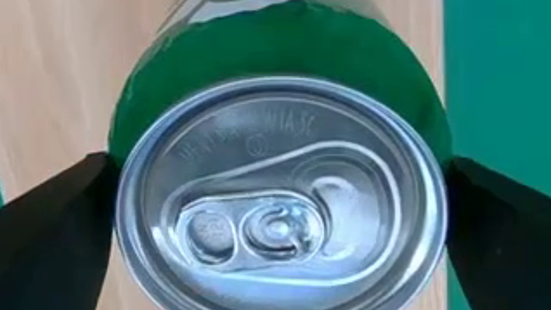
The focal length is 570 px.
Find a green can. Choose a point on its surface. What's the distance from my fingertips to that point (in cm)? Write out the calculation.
Where the fingertips would meet: pixel (282, 180), depth: about 10.9 cm
Green can: pixel (279, 139), depth: about 8.9 cm
Ahead = object depth - fingertip depth = 8.9 - 10.9 = -2.0 cm
Right of the fingertips: about -0.2 cm
Down from the fingertips: about -1.0 cm
Total distance = sqrt(ahead^2 + right^2 + down^2) = sqrt((-2.0)^2 + (-0.2)^2 + (-1.0)^2) = 2.2 cm
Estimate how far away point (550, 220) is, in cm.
7.7
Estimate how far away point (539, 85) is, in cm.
25.0
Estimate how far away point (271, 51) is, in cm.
9.3
